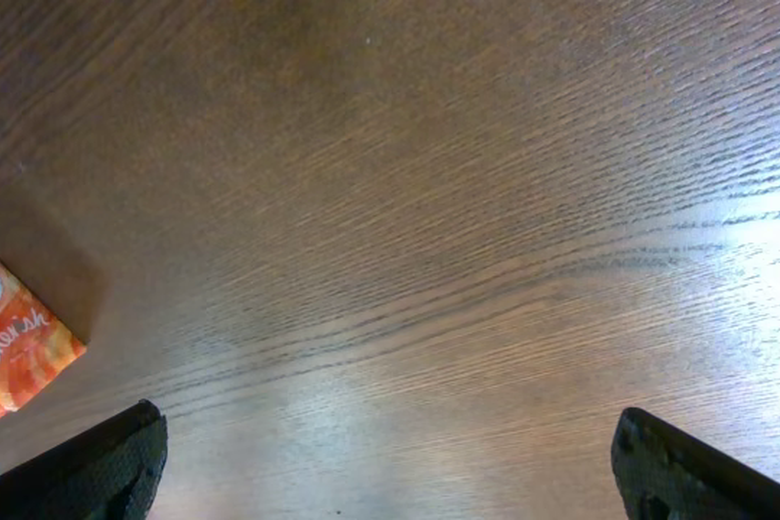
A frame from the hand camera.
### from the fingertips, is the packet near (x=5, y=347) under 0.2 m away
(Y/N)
N

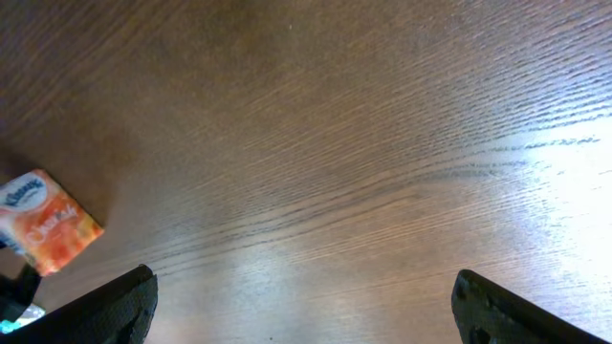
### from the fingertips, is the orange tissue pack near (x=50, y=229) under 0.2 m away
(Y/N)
N

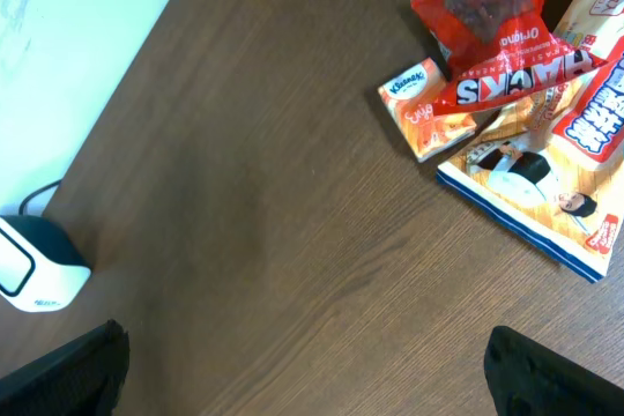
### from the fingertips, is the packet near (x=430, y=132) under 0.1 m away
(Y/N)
N

